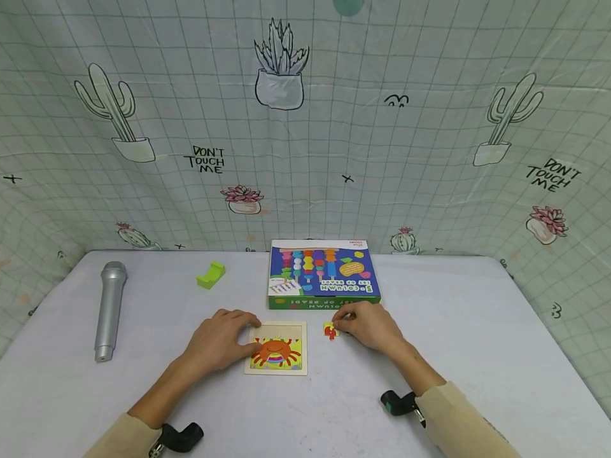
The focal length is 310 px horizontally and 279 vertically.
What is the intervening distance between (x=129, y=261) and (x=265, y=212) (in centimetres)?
34.3

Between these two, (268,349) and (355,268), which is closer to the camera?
(268,349)

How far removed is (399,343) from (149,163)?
530 mm

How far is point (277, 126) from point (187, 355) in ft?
1.377

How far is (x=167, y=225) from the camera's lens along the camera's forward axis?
0.659 metres

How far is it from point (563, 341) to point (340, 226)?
47.4 centimetres

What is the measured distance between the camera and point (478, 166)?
0.573m

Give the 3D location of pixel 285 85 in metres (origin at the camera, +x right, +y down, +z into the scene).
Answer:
(-0.029, -0.230, 0.448)

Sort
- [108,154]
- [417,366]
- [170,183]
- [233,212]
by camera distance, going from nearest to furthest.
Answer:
[417,366] → [108,154] → [170,183] → [233,212]

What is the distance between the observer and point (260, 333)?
586 mm

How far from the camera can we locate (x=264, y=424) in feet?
1.545

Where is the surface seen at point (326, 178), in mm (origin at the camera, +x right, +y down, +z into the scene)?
(39, -107, 589)

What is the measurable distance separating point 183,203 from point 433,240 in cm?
55.4

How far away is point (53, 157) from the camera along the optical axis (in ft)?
1.670

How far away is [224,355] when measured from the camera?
481 mm

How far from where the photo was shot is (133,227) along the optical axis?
0.652 metres

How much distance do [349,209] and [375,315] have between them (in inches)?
9.55

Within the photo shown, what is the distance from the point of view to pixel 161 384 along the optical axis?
0.422m

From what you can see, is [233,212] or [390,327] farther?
[233,212]

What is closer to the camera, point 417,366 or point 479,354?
point 417,366

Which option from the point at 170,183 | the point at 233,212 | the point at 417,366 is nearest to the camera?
the point at 417,366

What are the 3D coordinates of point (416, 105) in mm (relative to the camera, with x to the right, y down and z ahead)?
(166, -206, 473)

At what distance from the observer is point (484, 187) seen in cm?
61.3
